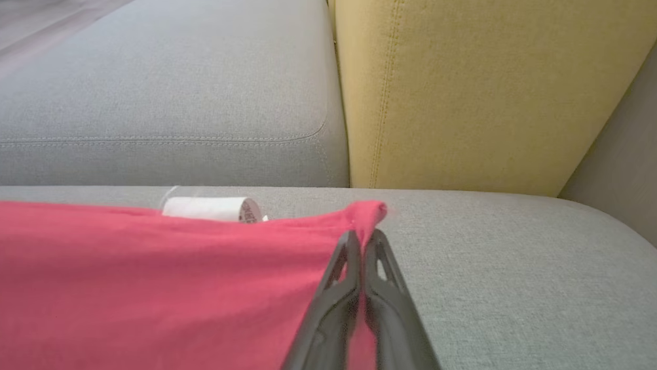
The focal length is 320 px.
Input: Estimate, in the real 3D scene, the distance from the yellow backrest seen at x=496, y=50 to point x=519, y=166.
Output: 15.7 centimetres.
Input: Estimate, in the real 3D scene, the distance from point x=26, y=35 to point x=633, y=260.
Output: 258.4 centimetres.
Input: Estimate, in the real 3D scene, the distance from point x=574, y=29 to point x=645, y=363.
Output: 29.0 centimetres.
